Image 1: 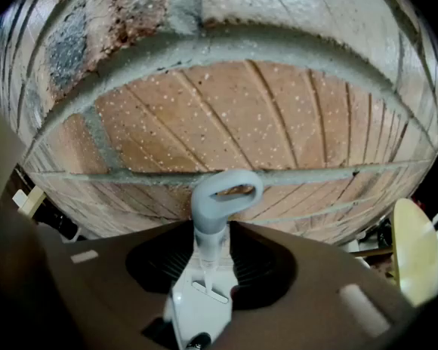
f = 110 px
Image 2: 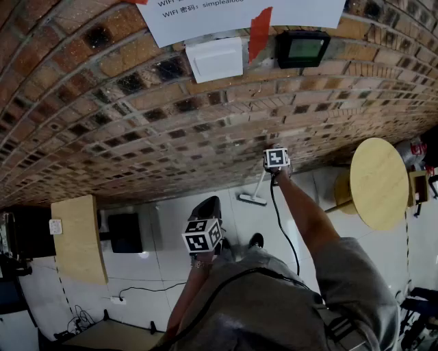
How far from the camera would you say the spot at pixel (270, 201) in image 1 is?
94 mm

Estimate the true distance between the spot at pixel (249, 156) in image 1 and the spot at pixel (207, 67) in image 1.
42 mm

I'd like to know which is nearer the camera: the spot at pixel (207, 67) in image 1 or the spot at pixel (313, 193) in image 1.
the spot at pixel (207, 67) in image 1

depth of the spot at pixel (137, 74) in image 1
30 mm

